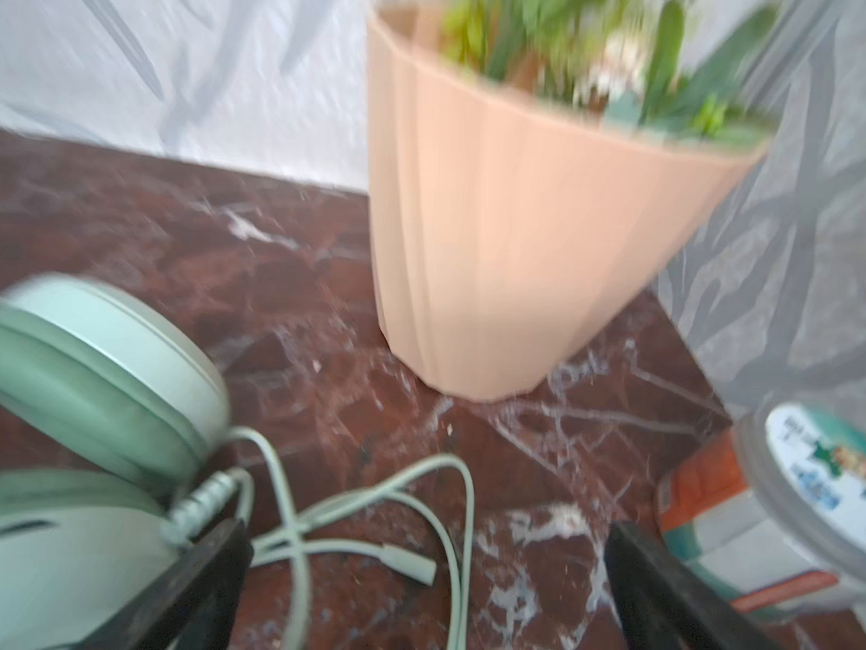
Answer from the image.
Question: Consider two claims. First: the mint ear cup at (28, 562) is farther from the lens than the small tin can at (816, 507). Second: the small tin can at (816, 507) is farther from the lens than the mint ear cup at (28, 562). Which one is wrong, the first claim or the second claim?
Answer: The first claim

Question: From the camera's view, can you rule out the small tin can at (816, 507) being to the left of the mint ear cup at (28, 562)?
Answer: Yes

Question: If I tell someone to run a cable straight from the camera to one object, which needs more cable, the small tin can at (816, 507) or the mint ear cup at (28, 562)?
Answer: The small tin can

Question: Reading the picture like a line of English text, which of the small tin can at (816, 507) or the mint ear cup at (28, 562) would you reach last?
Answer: The small tin can

